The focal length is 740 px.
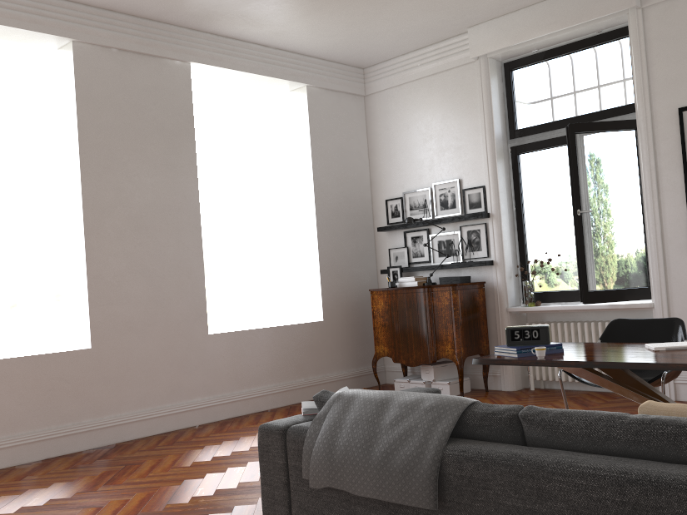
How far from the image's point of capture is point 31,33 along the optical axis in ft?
20.8

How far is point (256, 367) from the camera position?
782 centimetres

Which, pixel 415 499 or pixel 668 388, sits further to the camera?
pixel 668 388

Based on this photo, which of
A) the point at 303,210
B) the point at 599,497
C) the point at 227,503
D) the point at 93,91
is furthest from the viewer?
the point at 303,210

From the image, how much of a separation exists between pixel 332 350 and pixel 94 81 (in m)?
3.98

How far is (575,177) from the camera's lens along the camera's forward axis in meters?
7.20

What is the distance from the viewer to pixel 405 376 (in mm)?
8886

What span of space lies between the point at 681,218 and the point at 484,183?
2.13 m

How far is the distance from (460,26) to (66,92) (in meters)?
4.18

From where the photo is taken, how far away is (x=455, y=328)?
7780 millimetres

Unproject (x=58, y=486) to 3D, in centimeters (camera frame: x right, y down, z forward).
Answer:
(-202, 162, 516)

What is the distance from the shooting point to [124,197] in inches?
270

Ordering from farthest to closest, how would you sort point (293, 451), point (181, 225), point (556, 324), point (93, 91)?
point (556, 324), point (181, 225), point (93, 91), point (293, 451)

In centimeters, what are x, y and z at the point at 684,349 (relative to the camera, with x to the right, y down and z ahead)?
(202, 55, 446)

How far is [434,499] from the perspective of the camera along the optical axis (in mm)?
2753

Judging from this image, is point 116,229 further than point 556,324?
No

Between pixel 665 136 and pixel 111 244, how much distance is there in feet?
17.0

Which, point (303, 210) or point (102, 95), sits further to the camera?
point (303, 210)

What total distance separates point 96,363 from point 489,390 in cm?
420

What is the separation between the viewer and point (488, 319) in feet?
27.0

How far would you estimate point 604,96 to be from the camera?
758 cm

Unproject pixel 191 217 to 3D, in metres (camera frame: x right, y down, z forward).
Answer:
(-1.53, -0.40, 7.38)

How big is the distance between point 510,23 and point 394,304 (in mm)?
3225
